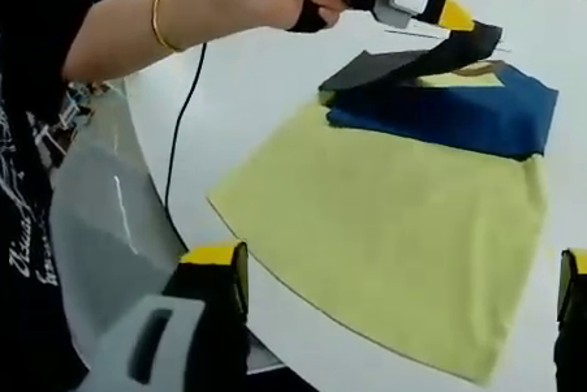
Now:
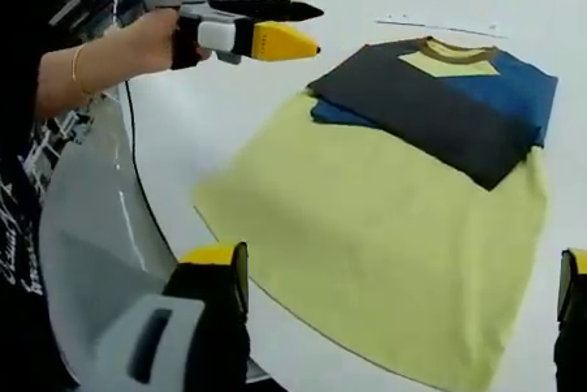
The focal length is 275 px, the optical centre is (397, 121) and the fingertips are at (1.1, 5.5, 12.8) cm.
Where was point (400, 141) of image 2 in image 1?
[410, 145]
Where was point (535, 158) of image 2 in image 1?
[536, 164]
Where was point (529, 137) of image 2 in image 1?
[530, 145]
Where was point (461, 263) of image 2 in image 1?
[466, 259]
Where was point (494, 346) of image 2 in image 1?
[498, 333]
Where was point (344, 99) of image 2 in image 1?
[355, 106]
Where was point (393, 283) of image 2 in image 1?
[403, 274]
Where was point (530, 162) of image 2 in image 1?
[531, 168]
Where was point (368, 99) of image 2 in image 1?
[380, 106]
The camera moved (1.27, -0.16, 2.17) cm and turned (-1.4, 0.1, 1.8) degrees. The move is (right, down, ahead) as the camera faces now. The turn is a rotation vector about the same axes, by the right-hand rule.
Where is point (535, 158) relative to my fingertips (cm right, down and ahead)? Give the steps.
Same point in image 1: (536, 164)
Lens distortion: too large to triangulate
Estimated depth ≈ 24.5 cm
Right of the camera ≈ 13.6 cm
Down from the camera ≈ 3.6 cm
From the fingertips = (right, down, depth) − fingertips = (13.6, 3.6, 24.5) − (1.1, 5.5, 12.8) = (12.5, -1.9, 11.7) cm
Between the fingers? no
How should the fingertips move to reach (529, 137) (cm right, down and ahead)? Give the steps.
Same point in image 1: (530, 145)
Lens distortion: too large to triangulate
Estimated depth ≈ 26.5 cm
Right of the camera ≈ 13.8 cm
Down from the camera ≈ 1.7 cm
From the fingertips = (right, down, depth) − fingertips = (13.8, 1.7, 26.5) − (1.1, 5.5, 12.8) = (12.7, -3.8, 13.7) cm
Between the fingers? no
